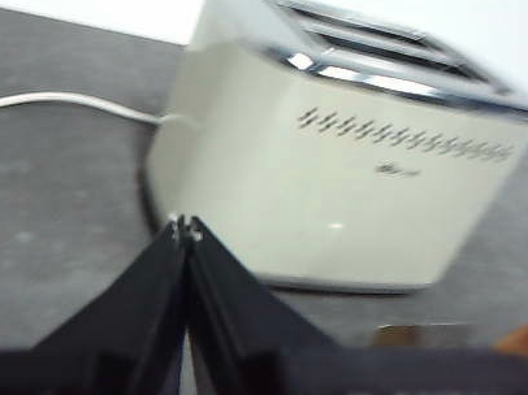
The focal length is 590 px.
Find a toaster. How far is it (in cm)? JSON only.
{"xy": [341, 146], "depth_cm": 36.8}
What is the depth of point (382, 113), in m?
0.362
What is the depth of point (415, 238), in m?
0.429
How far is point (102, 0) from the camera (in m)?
0.786
